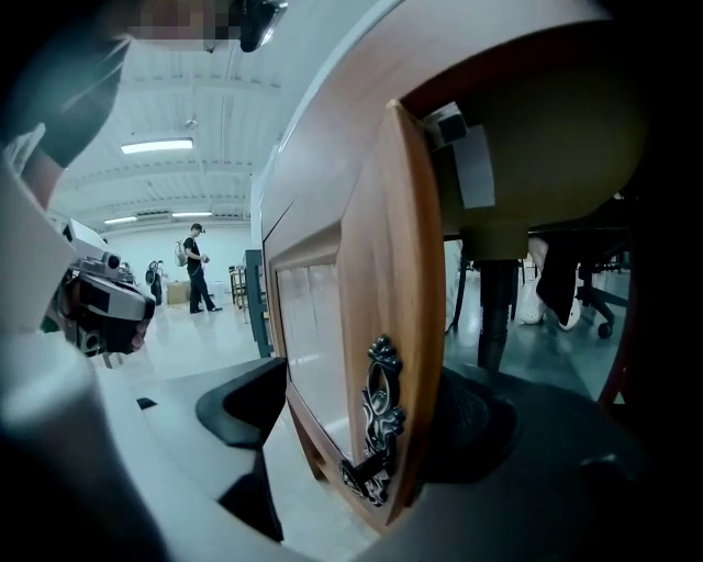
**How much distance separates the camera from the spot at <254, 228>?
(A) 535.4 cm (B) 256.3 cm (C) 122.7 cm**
B

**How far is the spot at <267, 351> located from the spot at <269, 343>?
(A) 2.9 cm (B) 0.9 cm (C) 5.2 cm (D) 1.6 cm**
C

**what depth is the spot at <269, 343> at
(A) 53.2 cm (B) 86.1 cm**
B

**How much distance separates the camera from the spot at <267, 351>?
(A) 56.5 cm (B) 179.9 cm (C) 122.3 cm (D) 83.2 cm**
D

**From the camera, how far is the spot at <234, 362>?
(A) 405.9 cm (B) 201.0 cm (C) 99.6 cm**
C

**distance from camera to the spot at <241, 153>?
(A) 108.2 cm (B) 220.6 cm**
B

